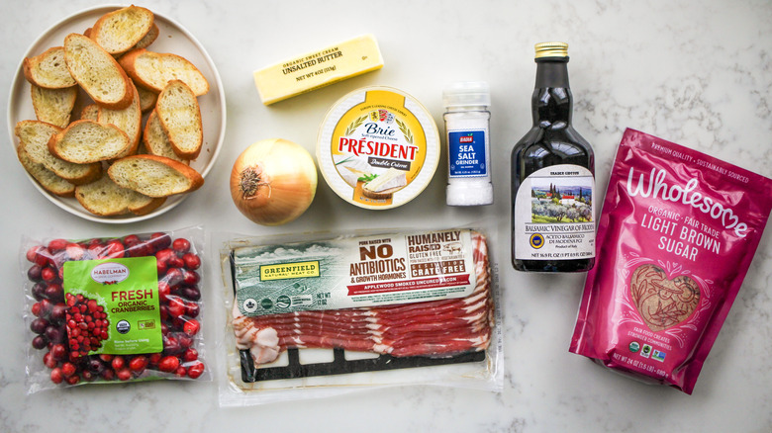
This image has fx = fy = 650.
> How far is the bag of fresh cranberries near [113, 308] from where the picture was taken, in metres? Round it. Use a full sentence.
From where the picture was taken, the bag of fresh cranberries near [113, 308] is about 0.63 metres away.
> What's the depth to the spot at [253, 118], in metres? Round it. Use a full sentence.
Seen from the camera, the spot at [253, 118] lies at a depth of 0.65 metres.
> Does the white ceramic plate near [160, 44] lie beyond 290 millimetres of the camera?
Yes
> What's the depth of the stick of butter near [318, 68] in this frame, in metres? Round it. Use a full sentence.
Looking through the camera, the stick of butter near [318, 68] is about 0.62 metres away.
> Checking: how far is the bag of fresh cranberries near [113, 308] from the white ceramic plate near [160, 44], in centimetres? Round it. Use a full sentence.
The distance of the bag of fresh cranberries near [113, 308] from the white ceramic plate near [160, 44] is about 26 centimetres.
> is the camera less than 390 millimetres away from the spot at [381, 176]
No
